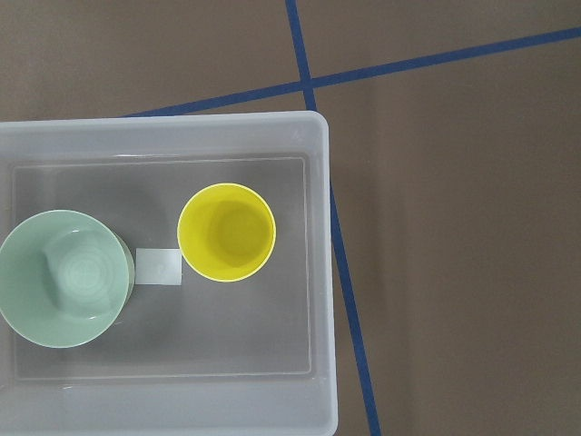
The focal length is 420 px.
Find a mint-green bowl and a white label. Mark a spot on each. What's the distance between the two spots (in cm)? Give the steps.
Mint-green bowl: at (63, 278), depth ≈ 40.5 cm
White label: at (159, 267), depth ≈ 40.8 cm
Gap in the image plane ≈ 9.2 cm
Depth gap = 40.8 - 40.5 = 0.3 cm
Straight-line distance = sqrt(gap in the image plane^2 + depth gap^2) = sqrt(9.2^2 + 0.3^2) = 9.2 cm
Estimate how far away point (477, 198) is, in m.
0.40
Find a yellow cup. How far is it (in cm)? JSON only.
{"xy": [227, 232], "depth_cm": 40.4}
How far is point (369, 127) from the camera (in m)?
0.41
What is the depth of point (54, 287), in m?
0.40
